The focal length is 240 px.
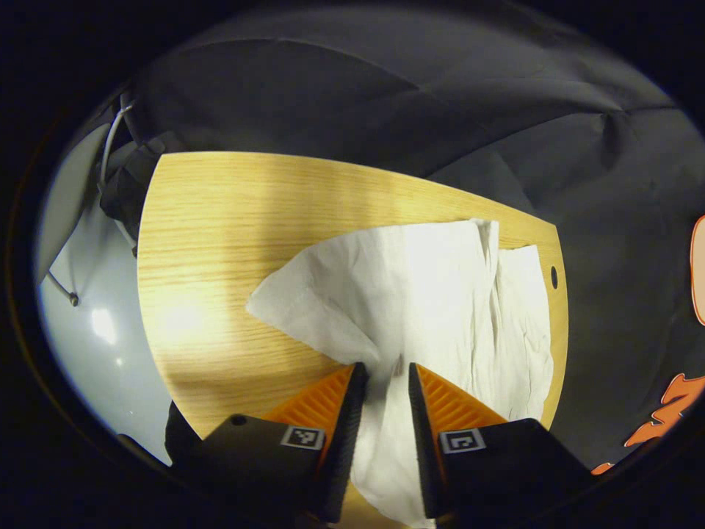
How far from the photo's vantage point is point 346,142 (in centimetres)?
54.5

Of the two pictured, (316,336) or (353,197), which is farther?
(353,197)

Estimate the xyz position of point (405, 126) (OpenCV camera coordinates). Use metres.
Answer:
(0.110, -0.374, 0.460)

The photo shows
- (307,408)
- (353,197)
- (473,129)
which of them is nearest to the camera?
(307,408)

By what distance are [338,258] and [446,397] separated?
115 mm

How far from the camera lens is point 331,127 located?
0.493m

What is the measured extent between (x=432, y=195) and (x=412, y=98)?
1.168 feet

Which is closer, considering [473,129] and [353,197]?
[353,197]

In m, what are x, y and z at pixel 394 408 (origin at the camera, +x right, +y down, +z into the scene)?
(0.027, 0.124, 0.145)

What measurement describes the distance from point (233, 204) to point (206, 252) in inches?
1.46

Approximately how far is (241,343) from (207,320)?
25 mm

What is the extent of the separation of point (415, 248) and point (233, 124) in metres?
0.643

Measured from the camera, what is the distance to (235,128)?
49.3 centimetres

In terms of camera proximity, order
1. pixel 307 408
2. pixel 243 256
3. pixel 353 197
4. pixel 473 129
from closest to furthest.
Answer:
pixel 307 408 → pixel 243 256 → pixel 353 197 → pixel 473 129

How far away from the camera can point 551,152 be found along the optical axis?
34.7 centimetres

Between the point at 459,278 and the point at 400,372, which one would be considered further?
the point at 459,278

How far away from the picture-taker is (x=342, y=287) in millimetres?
154

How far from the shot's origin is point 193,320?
0.110 m

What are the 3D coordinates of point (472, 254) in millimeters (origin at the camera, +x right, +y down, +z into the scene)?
(123, -12, 218)

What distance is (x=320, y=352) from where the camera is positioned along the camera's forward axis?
0.461ft

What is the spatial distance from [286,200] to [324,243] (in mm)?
42

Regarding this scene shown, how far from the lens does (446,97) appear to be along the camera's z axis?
1.126 ft

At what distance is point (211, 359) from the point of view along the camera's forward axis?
0.110 meters
